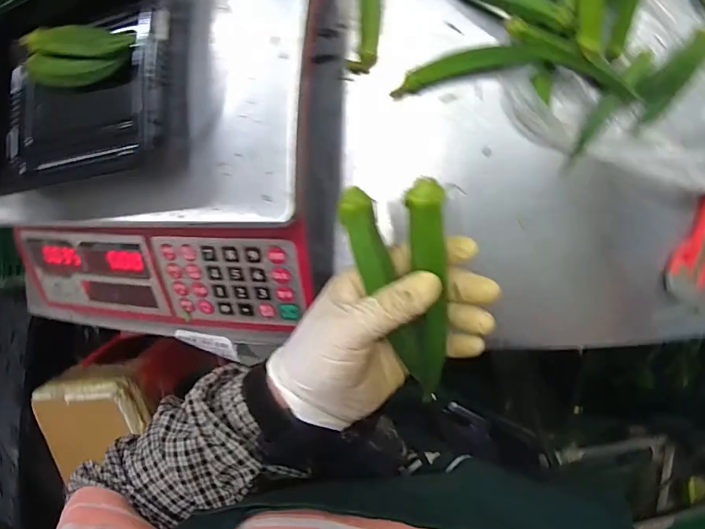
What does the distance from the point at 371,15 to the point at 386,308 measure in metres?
0.249

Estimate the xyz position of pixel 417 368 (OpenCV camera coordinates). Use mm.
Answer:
(36, 61, 279)

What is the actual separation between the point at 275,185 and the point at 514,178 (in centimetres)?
19.2

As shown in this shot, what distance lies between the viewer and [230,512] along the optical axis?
0.215 metres

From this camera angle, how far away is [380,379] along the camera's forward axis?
27.5cm

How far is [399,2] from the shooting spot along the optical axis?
1.224 feet

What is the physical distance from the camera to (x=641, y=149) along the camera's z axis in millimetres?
338

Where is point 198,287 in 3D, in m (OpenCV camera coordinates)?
(-0.123, 0.020, 0.366)

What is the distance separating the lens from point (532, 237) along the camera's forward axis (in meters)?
0.370

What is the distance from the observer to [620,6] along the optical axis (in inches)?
11.97

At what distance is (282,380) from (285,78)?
0.175 metres

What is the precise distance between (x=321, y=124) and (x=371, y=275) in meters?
0.184

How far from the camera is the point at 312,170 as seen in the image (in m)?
0.391

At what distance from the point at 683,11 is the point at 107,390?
1.018 meters

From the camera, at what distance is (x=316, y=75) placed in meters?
0.384

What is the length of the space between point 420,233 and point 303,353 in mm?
89

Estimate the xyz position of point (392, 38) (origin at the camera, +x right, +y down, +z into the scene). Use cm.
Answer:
(2.7, -19.1, 37.9)

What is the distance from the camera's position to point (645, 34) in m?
0.326
